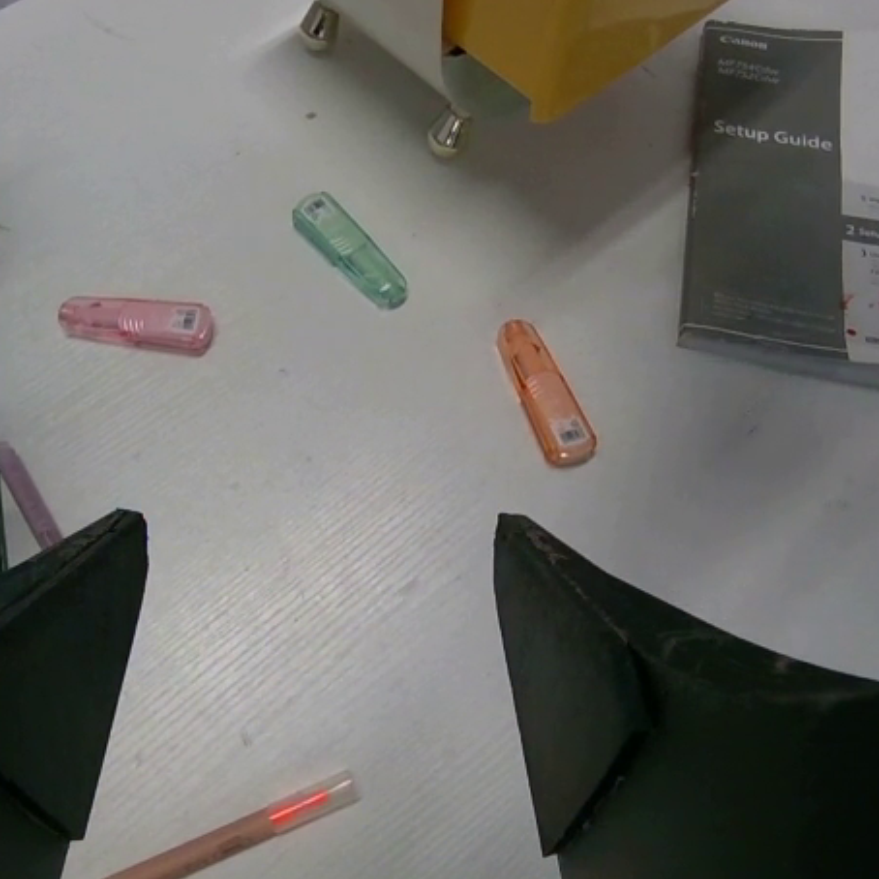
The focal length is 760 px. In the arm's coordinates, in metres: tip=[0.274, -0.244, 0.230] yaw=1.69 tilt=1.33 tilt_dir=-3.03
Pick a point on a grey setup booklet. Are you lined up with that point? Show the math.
Grey setup booklet: at (833, 206)
Spot straight below the gripper: (323, 686)
Gap right in the picture: about 0.296 m
Gap up in the picture: about 0.271 m
Picture right, in the arm's axes = (cos(yaw), sin(yaw)) = (cos(1.69), sin(1.69)) = (-0.119, 0.993)
Picture up, in the arm's axes = (-sin(yaw), cos(yaw)) = (-0.993, -0.119)
Move = gap right * picture right + gap up * picture up = 0.296 * (-0.119, 0.993) + 0.271 * (-0.993, -0.119) = (-0.304, 0.262) m
Goal = tip + move = (0.274, -0.244) + (-0.304, 0.262) = (-0.030, 0.018) m
Length of the move = sqrt((-0.304)^2 + 0.262^2) = 0.401 m
Lined up (within 0.02 m)? 0.401 >= 0.02, so no
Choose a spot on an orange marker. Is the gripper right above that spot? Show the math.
Orange marker: at (333, 794)
Spot straight below the gripper: (323, 686)
Gap right in the picture: about 0.006 m
Gap up in the picture: about -0.046 m
Picture right, in the arm's axes = (cos(yaw), sin(yaw)) = (cos(1.69), sin(1.69)) = (-0.119, 0.993)
Picture up, in the arm's axes = (-sin(yaw), cos(yaw)) = (-0.993, -0.119)
Move = gap right * picture right + gap up * picture up = 0.006 * (-0.119, 0.993) + (-0.046) * (-0.993, -0.119) = (0.045, 0.011) m
Goal = tip + move = (0.274, -0.244) + (0.045, 0.011) = (0.319, -0.233) m
Length of the move = sqrt(0.045^2 + 0.011^2) = 0.046 m
Lined up (within 0.02 m)? 0.046 >= 0.02, so no
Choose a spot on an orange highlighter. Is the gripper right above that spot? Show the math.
Orange highlighter: at (558, 419)
Spot straight below the gripper: (323, 686)
Gap right in the picture: about 0.117 m
Gap up in the picture: about 0.130 m
Picture right, in the arm's axes = (cos(yaw), sin(yaw)) = (cos(1.69), sin(1.69)) = (-0.119, 0.993)
Picture up, in the arm's axes = (-sin(yaw), cos(yaw)) = (-0.993, -0.119)
Move = gap right * picture right + gap up * picture up = 0.117 * (-0.119, 0.993) + 0.130 * (-0.993, -0.119) = (-0.143, 0.101) m
Goal = tip + move = (0.274, -0.244) + (-0.143, 0.101) = (0.131, -0.143) m
Length of the move = sqrt((-0.143)^2 + 0.101^2) = 0.175 m
Lined up (within 0.02 m)? 0.175 >= 0.02, so no
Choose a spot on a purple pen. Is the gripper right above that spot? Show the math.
Purple pen: at (20, 484)
Spot straight below the gripper: (323, 686)
Gap right in the picture: about -0.156 m
Gap up in the picture: about 0.095 m
Picture right, in the arm's axes = (cos(yaw), sin(yaw)) = (cos(1.69), sin(1.69)) = (-0.119, 0.993)
Picture up, in the arm's axes = (-sin(yaw), cos(yaw)) = (-0.993, -0.119)
Move = gap right * picture right + gap up * picture up = -0.156 * (-0.119, 0.993) + 0.095 * (-0.993, -0.119) = (-0.076, -0.166) m
Goal = tip + move = (0.274, -0.244) + (-0.076, -0.166) = (0.198, -0.410) m
Length of the move = sqrt((-0.076)^2 + (-0.166)^2) = 0.183 m
Lined up (within 0.02 m)? 0.183 >= 0.02, so no
